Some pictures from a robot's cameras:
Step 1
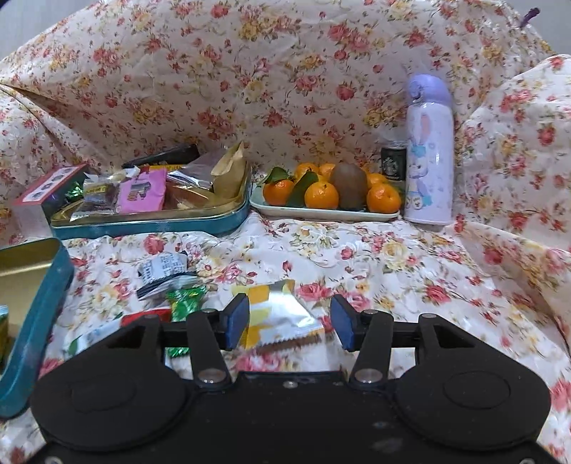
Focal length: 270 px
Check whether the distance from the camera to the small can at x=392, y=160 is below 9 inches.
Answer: Nope
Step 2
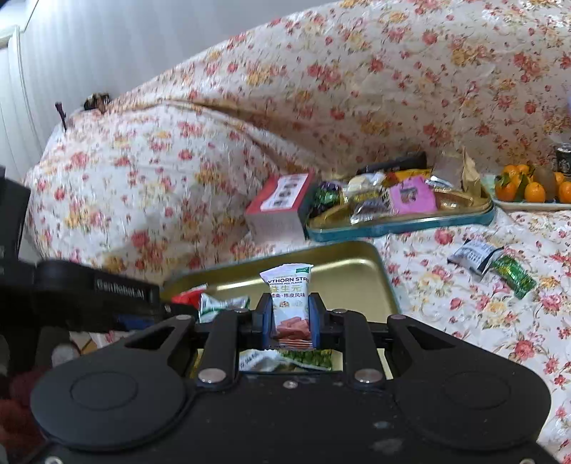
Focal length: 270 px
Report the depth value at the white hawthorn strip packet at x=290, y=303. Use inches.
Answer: Roughly 5.3 inches from the viewpoint.
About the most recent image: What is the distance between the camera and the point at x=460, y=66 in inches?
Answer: It's 12.2 inches away.
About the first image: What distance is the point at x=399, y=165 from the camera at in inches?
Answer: It's about 13.4 inches away.
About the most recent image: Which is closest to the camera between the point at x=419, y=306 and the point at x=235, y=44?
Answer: the point at x=419, y=306
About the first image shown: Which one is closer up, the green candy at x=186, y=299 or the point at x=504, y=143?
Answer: The green candy at x=186, y=299.
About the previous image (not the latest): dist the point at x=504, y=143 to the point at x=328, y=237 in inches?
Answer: ~9.9 inches
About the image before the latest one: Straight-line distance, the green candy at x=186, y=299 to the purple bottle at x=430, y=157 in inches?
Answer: Approximately 11.6 inches.
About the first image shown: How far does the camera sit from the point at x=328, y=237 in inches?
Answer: The point at x=328, y=237 sits about 10.7 inches away.
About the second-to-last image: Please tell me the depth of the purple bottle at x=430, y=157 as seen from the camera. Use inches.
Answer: That's 10.9 inches.
